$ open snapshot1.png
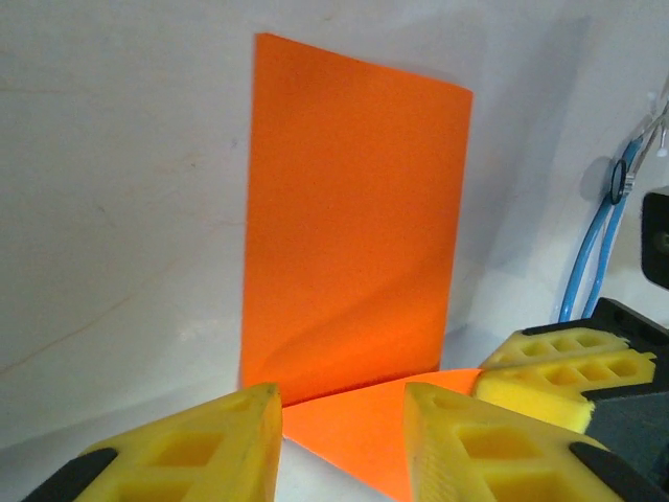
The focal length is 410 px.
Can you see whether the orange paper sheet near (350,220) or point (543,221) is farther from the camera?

Comparing how far the orange paper sheet near (350,220) and point (543,221) are from the camera, the farther is point (543,221).

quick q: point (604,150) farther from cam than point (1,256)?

yes

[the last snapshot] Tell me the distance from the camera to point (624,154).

The camera is separated from point (624,154) by 43.0 cm.

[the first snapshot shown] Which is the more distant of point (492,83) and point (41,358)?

Out of point (492,83) and point (41,358), the one further from the camera is point (492,83).

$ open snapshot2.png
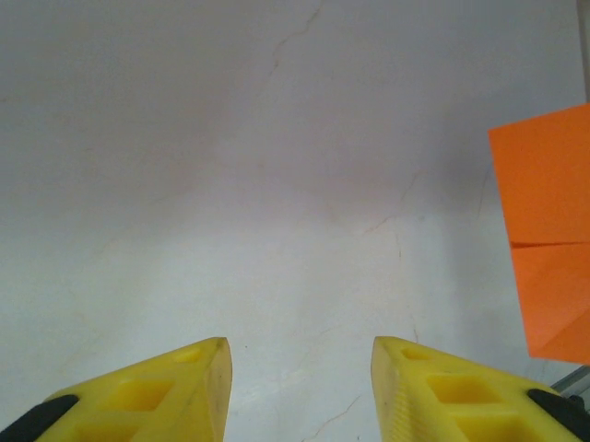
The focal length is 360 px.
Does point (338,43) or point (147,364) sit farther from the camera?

Comparing point (338,43) with point (147,364), the object at greater depth is point (338,43).

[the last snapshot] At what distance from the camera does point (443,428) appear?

From where the picture was taken, point (443,428) is about 5.4 cm away.

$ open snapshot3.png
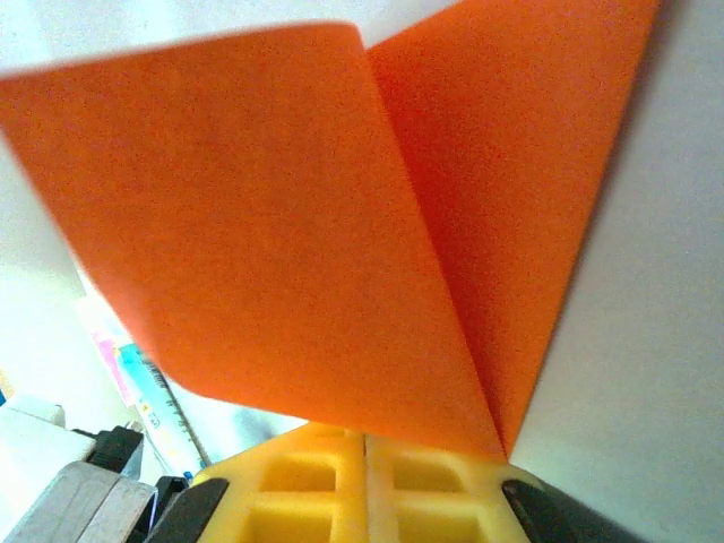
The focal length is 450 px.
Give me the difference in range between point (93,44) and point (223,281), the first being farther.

Compared with point (223,281), point (93,44) is farther from the lens by 8.8 cm.

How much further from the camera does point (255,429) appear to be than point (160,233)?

The depth of point (255,429) exceeds that of point (160,233) by 11.6 cm.

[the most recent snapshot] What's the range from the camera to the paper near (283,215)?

The range from the camera to the paper near (283,215) is 6.2 cm.

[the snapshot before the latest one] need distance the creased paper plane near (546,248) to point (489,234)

The real-world distance between the creased paper plane near (546,248) and point (489,234) is approximately 11.6 cm.

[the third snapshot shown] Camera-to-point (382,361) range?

The estimated depth of point (382,361) from the camera is 7.0 cm.

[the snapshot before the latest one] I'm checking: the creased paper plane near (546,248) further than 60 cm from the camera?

no

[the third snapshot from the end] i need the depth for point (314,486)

Judging by eye, point (314,486) is 16.4 cm from the camera.

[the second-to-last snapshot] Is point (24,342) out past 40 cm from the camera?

no

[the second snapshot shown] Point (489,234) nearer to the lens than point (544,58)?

yes

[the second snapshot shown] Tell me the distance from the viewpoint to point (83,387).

Point (83,387) lies at roughly 6.7 cm from the camera.

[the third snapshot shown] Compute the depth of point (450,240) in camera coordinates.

Point (450,240) appears at a camera distance of 6.2 cm.

